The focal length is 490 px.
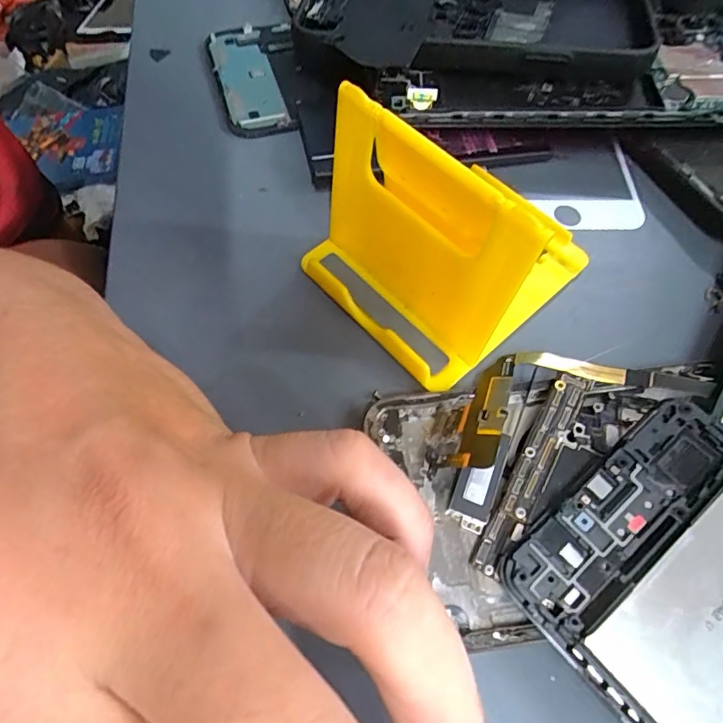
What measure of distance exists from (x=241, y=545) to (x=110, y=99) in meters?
0.799

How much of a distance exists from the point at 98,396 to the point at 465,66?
186 mm

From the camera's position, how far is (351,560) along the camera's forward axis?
0.278 feet

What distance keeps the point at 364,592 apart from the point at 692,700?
9.1 cm

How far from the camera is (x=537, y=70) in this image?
0.627 feet

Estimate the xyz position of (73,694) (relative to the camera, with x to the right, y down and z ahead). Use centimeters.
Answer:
(-4.1, 4.7, 7.0)

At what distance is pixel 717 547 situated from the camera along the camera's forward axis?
12.2cm

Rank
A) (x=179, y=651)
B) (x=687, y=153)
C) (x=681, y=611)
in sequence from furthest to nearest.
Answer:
(x=687, y=153) → (x=681, y=611) → (x=179, y=651)

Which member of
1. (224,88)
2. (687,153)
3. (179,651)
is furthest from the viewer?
(224,88)

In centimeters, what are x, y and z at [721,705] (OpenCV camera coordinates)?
(8.2, 7.9, 11.2)

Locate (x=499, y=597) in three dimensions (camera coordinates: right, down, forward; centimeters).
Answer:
(3.7, 6.3, 13.1)

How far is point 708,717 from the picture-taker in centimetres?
11.1

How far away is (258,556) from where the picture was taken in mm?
89

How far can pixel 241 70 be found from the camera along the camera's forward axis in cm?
22.4

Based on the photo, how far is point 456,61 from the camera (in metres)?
0.196

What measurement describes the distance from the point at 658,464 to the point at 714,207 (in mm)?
112

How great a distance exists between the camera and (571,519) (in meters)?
0.127

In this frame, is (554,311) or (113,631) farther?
(554,311)

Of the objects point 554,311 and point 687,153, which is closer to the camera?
point 554,311

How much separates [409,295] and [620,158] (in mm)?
118

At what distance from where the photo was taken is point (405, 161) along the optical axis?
0.433 ft
